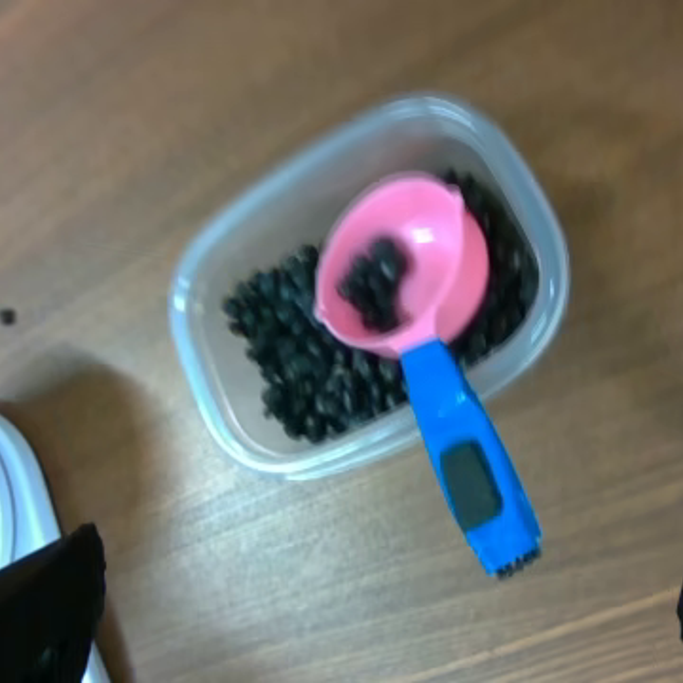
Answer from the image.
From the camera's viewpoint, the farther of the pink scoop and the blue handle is the pink scoop.
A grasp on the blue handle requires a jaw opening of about 2.3 centimetres.
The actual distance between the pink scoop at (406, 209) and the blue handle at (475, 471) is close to 12.4 centimetres.
